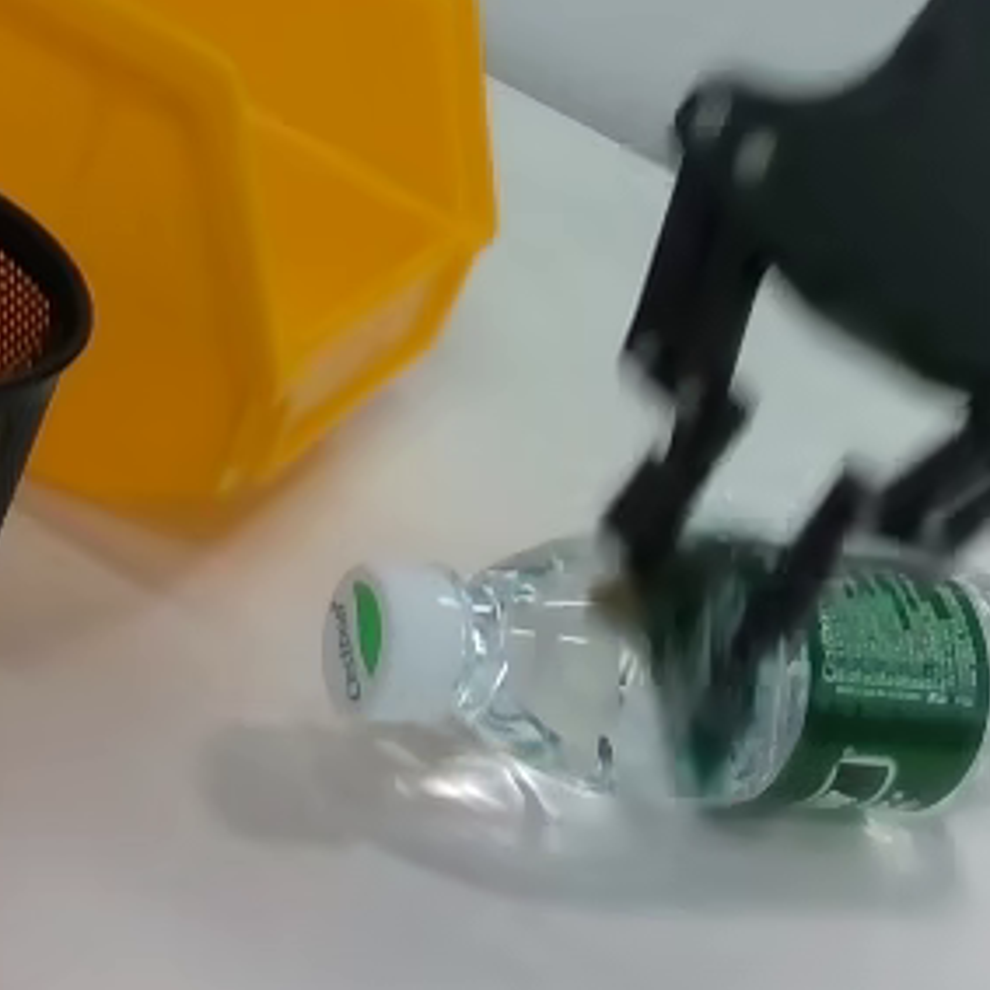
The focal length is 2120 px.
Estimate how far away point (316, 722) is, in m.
0.450
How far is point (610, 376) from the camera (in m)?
0.656
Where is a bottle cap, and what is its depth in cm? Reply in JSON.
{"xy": [397, 627], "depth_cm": 42.1}
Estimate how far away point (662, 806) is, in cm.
47.2
